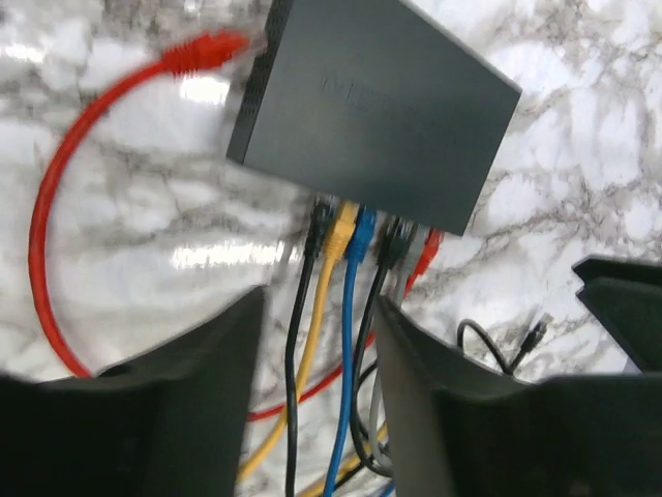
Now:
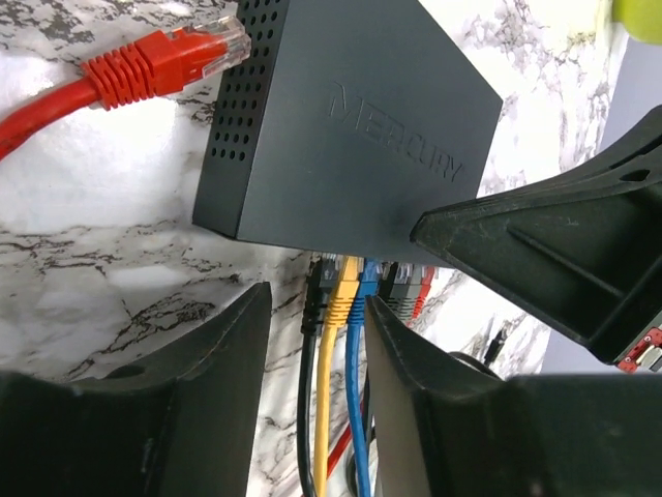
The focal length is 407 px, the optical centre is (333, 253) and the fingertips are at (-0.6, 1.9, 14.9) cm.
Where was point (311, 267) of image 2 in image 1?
[313, 206]
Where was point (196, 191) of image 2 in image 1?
[230, 136]
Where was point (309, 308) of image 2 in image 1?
[310, 236]
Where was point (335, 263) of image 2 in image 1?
[331, 204]
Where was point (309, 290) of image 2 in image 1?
[311, 224]
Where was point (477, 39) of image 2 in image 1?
[511, 34]
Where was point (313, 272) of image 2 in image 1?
[314, 210]
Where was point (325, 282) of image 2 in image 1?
[322, 218]
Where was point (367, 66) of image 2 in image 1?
[360, 56]
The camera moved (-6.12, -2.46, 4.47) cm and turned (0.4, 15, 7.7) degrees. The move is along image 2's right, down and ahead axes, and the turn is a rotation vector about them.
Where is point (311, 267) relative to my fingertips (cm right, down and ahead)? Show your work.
In image 1: (313, 206)
Lens distortion: small
With the camera's turn undone = (313, 206) rotated by (-0.4, -15, -7.7) degrees = (196, 217)
Shift in x = 196 - 311 = -115 px
Pixels from centre = 196 - 333 = -137 px
Depth = (focal length · move right - pixels from centre · move ahead) / shift = (407 · (-6.12) - (-137) · 4.47) / (-115) = (-2490.84 - (-612.39)) / (-115) = -1878.45 / (-115) = 16.3 cm
Right of the camera = (x - centre x) · depth / focal length = (311 - 333) · 16.3 / 407 = -0.9 cm
Down from the camera = (y - centre y) · depth / focal length = (267 - 253) · 16.3 / 407 = 0.6 cm
Offset = (right, down, depth) - fingertips = (-0.9, 0.6, 16.3) - (-0.6, 1.9, 14.9) = (-0.3, -1.3, 1.4) cm
Would the fingertips close on that exact spot? no
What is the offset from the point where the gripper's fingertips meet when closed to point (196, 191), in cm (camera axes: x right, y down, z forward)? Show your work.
In image 1: (230, 136)
Lens distortion: small
With the camera's turn undone = (230, 136) rotated by (-0.4, -15, -7.7) degrees = (89, 150)
Shift in x = 89 - 196 = -107 px
Pixels from centre = 89 - 333 = -244 px
Depth = (focal length · move right - pixels from centre · move ahead) / shift = (407 · (-6.12) - (-244) · 4.47) / (-107) = (-2490.84 - (-1090.68)) / (-107) = -1400.16 / (-107) = 13.1 cm
Right of the camera = (x - centre x) · depth / focal length = (196 - 333) · 13.1 / 407 = -4.4 cm
Down from the camera = (y - centre y) · depth / focal length = (191 - 253) · 13.1 / 407 = -2.0 cm
Offset = (right, down, depth) - fingertips = (-4.4, -2.0, 13.1) - (-0.6, 1.9, 14.9) = (-3.8, -3.9, -1.8) cm
Would the fingertips close on that exact spot? no
